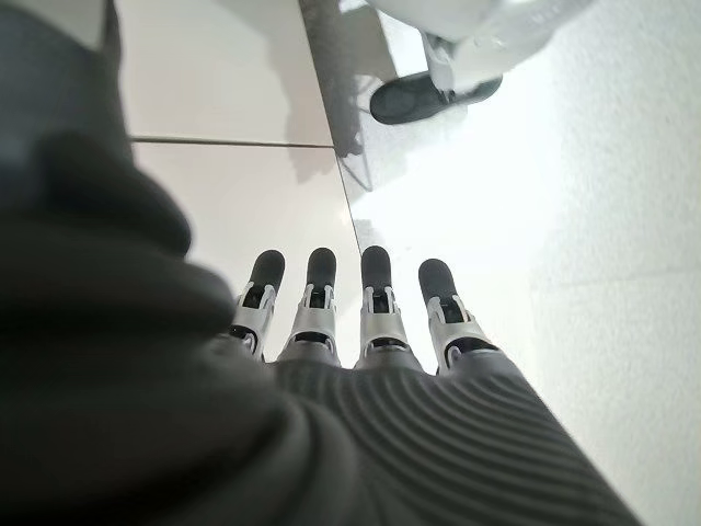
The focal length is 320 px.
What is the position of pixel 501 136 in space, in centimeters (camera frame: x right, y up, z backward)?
(26.3, 18.9, -48.3)

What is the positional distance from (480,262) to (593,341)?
0.225 meters

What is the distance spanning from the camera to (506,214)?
51.6cm

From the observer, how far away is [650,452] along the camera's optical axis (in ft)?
1.823

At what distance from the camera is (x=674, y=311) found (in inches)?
19.13

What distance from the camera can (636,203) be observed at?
1.523ft

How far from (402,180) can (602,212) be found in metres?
0.294

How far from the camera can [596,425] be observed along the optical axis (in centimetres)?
57.5

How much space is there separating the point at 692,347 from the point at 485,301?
30.6 cm

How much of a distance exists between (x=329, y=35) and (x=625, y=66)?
403 mm

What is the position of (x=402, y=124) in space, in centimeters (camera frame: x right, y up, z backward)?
(12.4, 21.9, -50.9)

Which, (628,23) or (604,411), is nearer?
(628,23)

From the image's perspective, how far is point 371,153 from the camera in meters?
0.533

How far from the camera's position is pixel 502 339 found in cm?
58.0

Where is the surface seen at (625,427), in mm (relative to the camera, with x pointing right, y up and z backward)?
(527, -284, -558)

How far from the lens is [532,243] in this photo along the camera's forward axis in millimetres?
520

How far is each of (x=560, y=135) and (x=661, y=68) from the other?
135 millimetres

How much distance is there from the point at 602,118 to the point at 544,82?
0.308ft

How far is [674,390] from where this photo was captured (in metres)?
0.513
